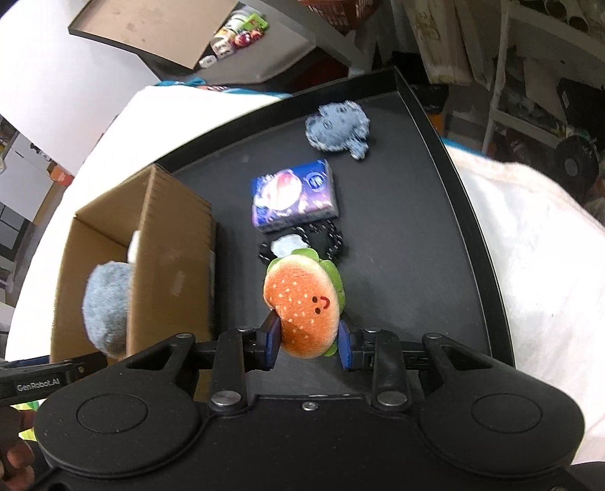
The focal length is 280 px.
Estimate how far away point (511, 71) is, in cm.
37.1
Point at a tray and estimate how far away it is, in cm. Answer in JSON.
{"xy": [414, 264], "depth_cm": 19.1}
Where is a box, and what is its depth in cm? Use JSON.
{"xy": [173, 280], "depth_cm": 18.1}
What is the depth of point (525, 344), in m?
0.14
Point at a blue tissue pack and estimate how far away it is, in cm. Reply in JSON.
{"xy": [297, 195], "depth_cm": 21.9}
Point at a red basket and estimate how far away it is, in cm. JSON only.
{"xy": [345, 14], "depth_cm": 34.9}
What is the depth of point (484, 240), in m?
0.15
